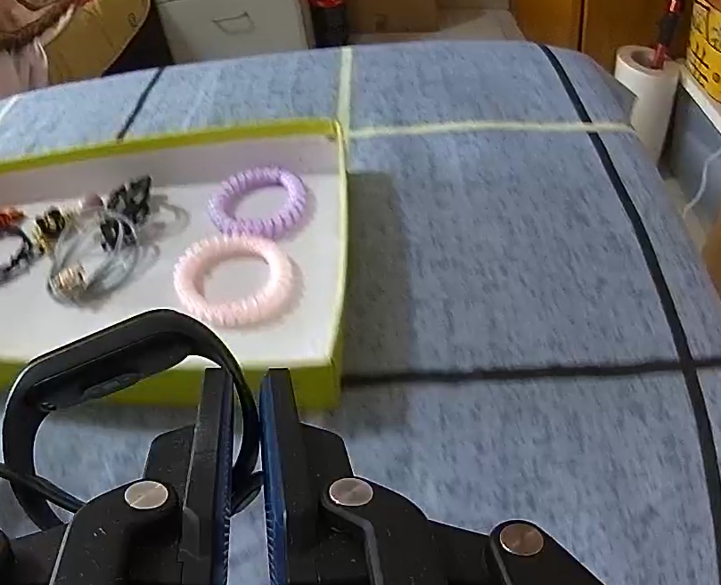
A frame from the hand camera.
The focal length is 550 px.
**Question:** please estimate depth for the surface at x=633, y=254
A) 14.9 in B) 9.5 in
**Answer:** B) 9.5 in

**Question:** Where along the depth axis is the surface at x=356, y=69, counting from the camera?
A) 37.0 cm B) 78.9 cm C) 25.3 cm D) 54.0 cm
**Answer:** A) 37.0 cm

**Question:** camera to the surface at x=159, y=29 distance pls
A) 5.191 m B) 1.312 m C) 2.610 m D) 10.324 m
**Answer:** B) 1.312 m

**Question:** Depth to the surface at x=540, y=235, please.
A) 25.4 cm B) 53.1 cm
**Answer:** A) 25.4 cm

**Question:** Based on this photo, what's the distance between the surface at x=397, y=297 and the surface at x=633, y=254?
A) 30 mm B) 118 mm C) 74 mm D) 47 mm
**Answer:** B) 118 mm

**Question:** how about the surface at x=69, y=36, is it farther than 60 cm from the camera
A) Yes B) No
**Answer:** A) Yes

